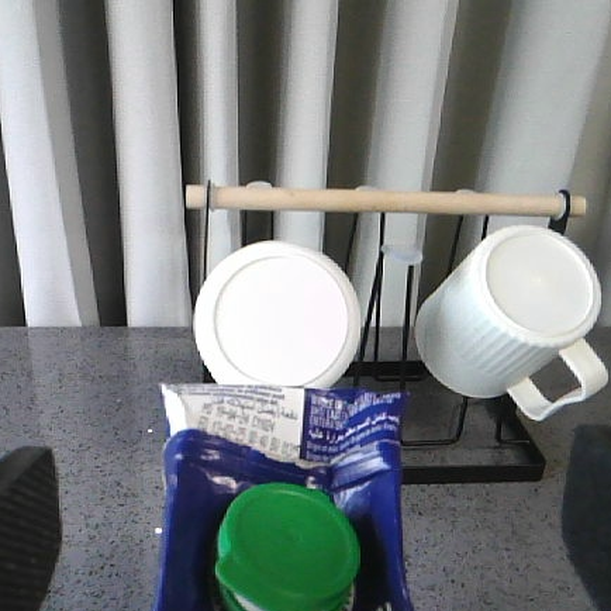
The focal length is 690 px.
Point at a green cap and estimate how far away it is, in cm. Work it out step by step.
Pixel: (286, 542)
Edges: (218, 536), (358, 568)
Apparent span = √((358 - 218)² + (568 - 536)²) = 144 px
True span ≈ 3.0 cm
Depth = focal length · true span / apparent span = 690 · 3.0 / 144 = 14.4 cm
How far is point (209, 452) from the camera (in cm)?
16.1
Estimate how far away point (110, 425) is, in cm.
47.9
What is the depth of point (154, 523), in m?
0.404
